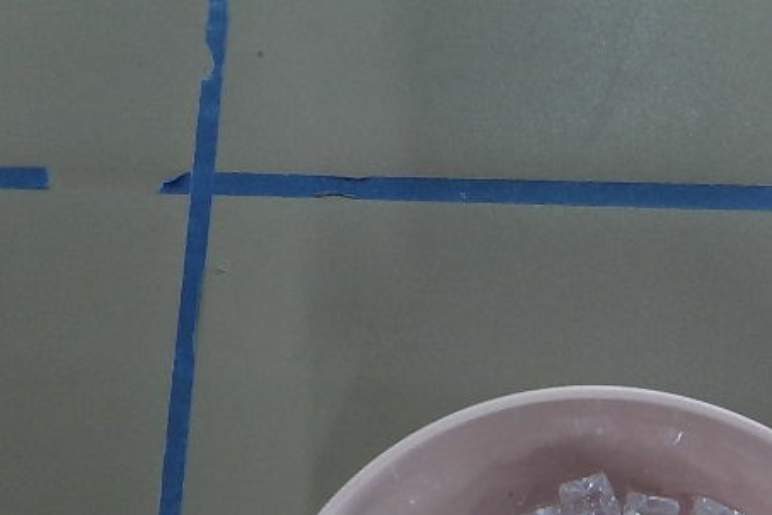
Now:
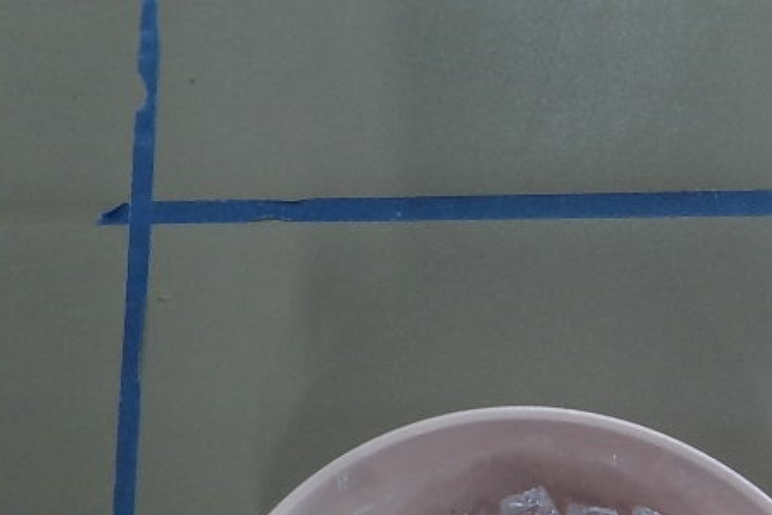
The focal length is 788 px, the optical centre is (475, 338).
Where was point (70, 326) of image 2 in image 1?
[127, 293]
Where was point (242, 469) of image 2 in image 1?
[295, 444]
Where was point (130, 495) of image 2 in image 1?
[180, 465]
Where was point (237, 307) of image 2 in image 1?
[297, 282]
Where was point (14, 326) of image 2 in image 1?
[70, 291]
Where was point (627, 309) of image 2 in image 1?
[691, 301]
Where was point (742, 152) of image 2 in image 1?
out of view
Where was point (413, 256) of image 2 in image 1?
[476, 238]
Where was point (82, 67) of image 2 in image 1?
[149, 35]
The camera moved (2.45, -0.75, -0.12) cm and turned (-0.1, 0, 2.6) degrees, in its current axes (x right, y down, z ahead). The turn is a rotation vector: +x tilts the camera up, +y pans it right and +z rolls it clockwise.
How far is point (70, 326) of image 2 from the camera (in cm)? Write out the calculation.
Match in image 1: (127, 293)
Lens distortion: small
With the camera's turn undone = (127, 293) rotated by (0.1, 0, -2.6) degrees = (125, 307)
Shift in x = 125 − 70 = 55 px
Pixels from centre = 125 − 475 = -350 px
Depth = (focal length × move right − pixels from centre × move ahead) ÷ shift = (788 × 2.45 − (-350) × (-0.12)) ÷ 55 = (1930.6 − 42) ÷ 55 = 1888.6 ÷ 55 = 34.3 cm
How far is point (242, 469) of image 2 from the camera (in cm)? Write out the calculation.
Match in image 1: (295, 444)
Lens distortion: small
With the camera's turn undone = (295, 444) rotated by (0.1, 0, -2.6) degrees = (300, 451)
Shift in x = 300 − 242 = 58 px
Pixels from centre = 300 − 475 = -175 px
Depth = (focal length × move right − pixels from centre × move ahead) ÷ shift = (788 × 2.45 − (-175) × (-0.12)) ÷ 58 = (1930.6 − 21) ÷ 58 = 1909.6 ÷ 58 = 32.9 cm
